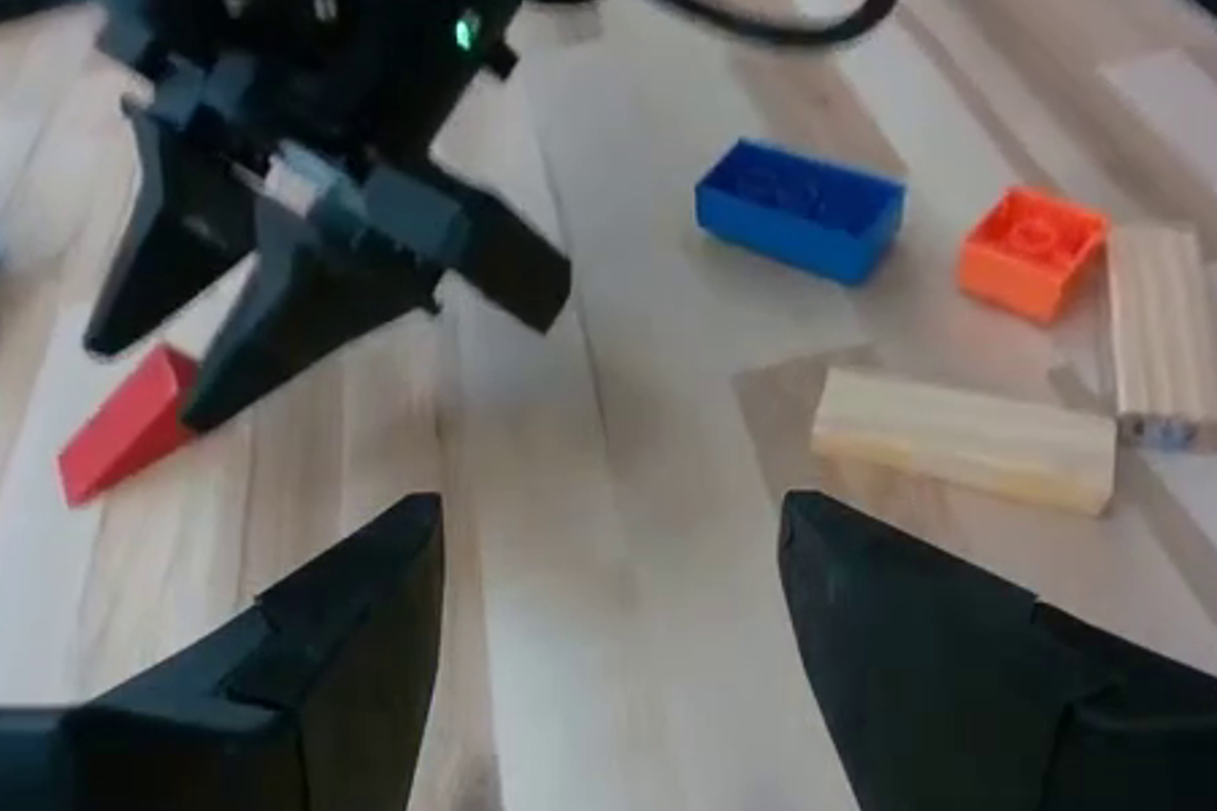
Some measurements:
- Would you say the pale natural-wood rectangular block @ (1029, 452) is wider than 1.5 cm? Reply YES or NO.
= YES
